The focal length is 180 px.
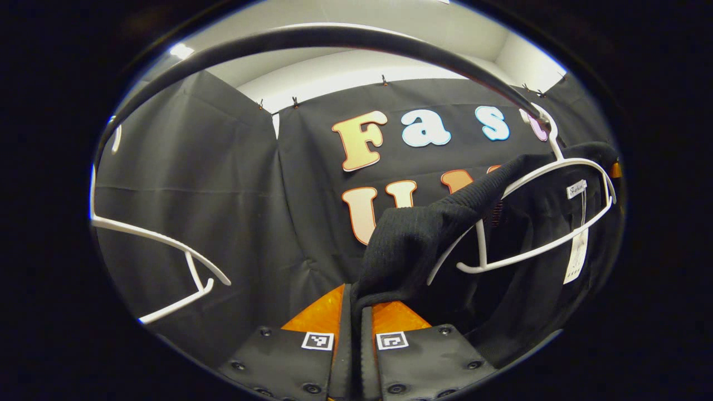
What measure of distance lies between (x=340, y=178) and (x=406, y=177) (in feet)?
0.972

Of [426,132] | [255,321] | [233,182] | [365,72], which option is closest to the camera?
[255,321]

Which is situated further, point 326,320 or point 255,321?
point 255,321

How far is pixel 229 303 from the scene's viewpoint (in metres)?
0.363

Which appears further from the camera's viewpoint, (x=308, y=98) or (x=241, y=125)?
(x=308, y=98)

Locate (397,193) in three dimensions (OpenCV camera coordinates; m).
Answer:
(0.177, -0.047, 0.744)

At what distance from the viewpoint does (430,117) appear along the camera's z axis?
731 millimetres

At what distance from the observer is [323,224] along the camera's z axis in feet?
2.687

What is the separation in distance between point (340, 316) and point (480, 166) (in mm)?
850

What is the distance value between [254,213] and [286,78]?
3.871 ft

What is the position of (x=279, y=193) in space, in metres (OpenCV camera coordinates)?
(-0.374, -0.053, 0.807)

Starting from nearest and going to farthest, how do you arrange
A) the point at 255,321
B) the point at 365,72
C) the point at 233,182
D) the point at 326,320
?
the point at 326,320
the point at 255,321
the point at 233,182
the point at 365,72

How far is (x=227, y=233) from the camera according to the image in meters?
0.471

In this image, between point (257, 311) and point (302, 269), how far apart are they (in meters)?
0.321

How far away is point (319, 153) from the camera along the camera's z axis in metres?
0.847

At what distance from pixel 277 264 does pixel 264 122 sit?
2.867ft

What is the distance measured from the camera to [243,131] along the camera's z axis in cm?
65.8

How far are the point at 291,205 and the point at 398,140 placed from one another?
0.616 meters

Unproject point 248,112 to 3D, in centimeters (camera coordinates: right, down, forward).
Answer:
(-58.5, -55.5, 71.3)

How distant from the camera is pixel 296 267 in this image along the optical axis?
71.4cm

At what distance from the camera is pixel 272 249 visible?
64.3 centimetres

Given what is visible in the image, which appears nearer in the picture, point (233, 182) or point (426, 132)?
point (233, 182)

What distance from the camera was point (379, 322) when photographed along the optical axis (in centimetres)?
7.9
